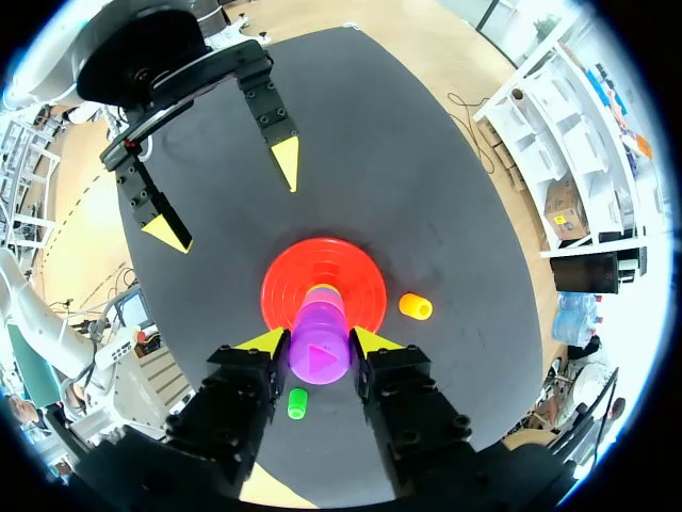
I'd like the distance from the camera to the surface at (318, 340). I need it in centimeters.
Approximately 9.3 cm.
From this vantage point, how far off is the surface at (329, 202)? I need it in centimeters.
Approximately 31.9 cm.
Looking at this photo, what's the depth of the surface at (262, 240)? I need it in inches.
Approximately 12.3 in.
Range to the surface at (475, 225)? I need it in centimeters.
Approximately 32.1 cm.
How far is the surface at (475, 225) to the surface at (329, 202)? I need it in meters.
Approximately 0.249 m.
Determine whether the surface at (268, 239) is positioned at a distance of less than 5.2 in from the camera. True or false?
False.
